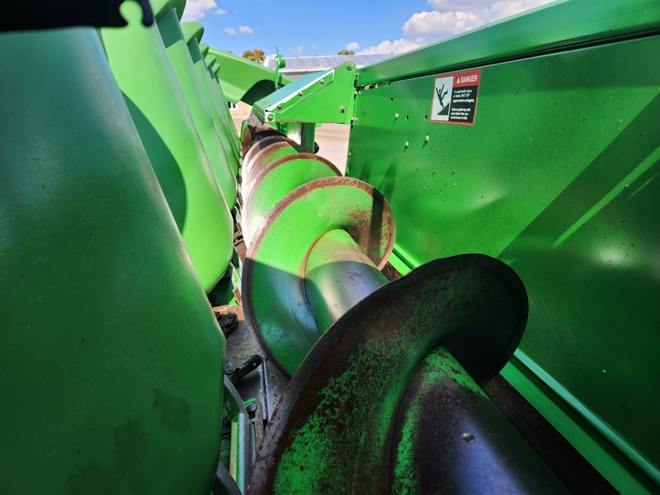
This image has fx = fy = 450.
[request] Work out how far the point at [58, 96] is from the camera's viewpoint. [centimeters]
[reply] Approx. 46.6 cm
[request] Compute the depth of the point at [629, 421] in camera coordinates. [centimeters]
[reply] Approx. 67.8 cm
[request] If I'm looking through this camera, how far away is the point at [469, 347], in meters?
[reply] Approx. 0.667 m
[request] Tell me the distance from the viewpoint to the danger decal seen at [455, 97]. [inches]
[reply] Approx. 39.8 in
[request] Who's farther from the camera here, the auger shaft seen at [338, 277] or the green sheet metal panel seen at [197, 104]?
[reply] The green sheet metal panel
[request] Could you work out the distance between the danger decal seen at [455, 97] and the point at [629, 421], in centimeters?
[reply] Approx. 70.9 cm
